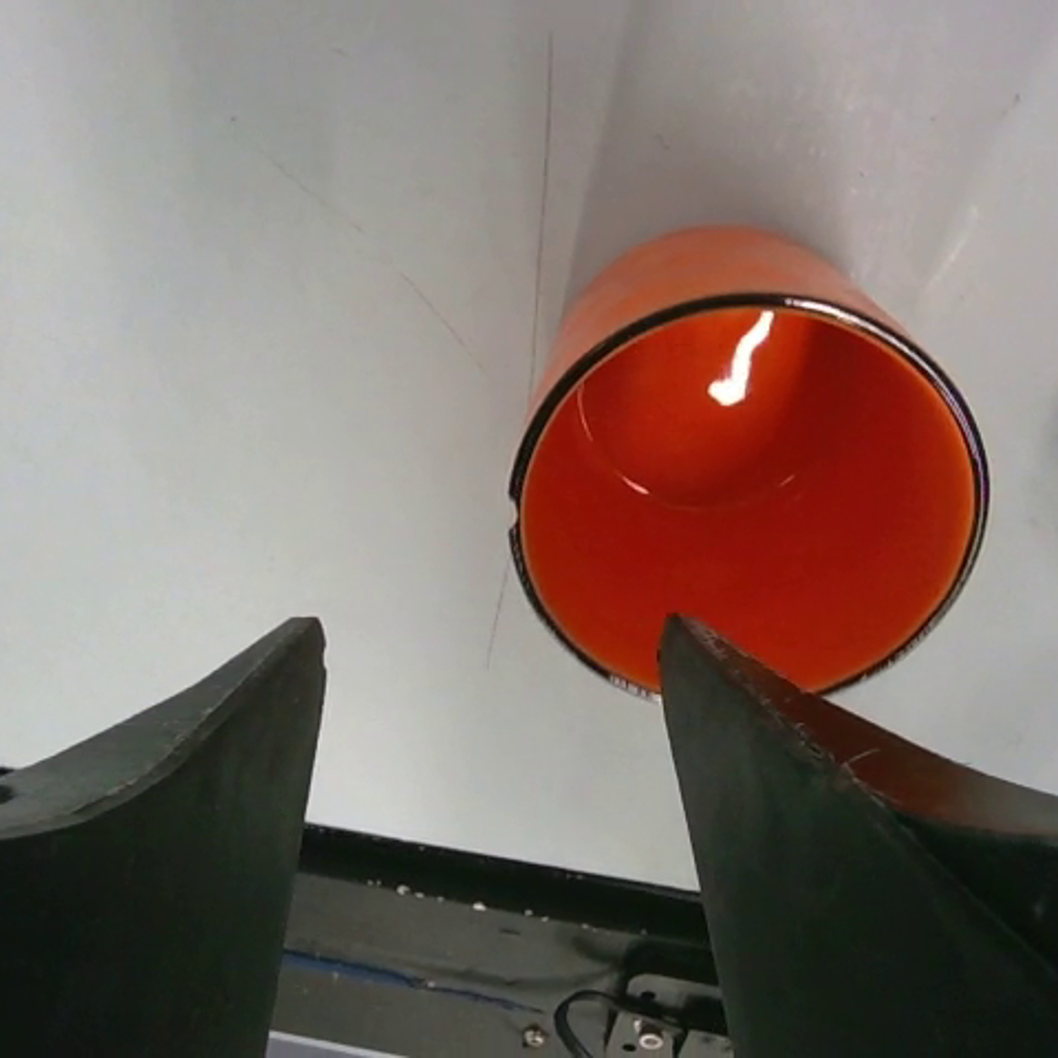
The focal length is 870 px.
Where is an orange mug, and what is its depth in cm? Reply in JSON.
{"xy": [752, 474], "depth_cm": 24.0}
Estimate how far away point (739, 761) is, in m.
0.104
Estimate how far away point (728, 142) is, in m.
0.207
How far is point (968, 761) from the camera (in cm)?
29.1
